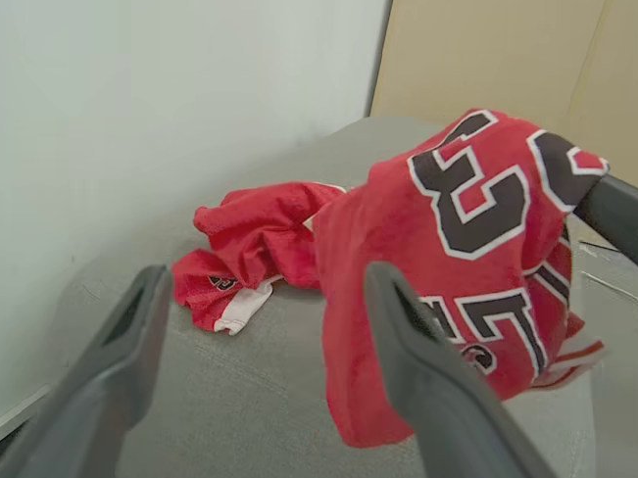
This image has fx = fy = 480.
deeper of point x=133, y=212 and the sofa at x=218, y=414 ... point x=133, y=212
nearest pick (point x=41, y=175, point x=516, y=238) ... point x=516, y=238
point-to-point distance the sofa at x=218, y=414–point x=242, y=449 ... 3.7 cm
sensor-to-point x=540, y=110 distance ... 154.0 cm
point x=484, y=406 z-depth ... 7.1 cm
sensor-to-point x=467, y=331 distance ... 21.5 cm
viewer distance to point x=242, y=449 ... 42.3 cm
